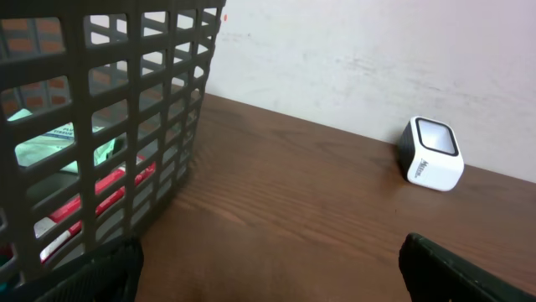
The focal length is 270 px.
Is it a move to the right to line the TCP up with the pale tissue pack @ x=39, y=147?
no

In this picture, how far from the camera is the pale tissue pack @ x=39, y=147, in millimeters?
276 mm

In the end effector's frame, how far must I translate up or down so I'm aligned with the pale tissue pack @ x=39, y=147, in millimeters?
46 mm down

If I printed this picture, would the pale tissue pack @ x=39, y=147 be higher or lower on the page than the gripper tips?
higher

